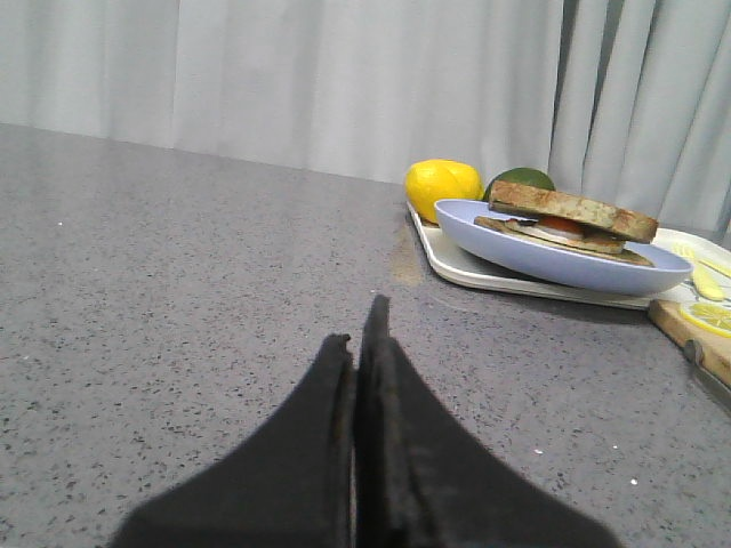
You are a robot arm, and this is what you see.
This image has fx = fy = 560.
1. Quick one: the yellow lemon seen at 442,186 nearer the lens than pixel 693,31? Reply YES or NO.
YES
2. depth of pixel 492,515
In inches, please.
about 2.4 in
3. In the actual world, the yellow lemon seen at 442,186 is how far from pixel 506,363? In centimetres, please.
about 26.7 cm
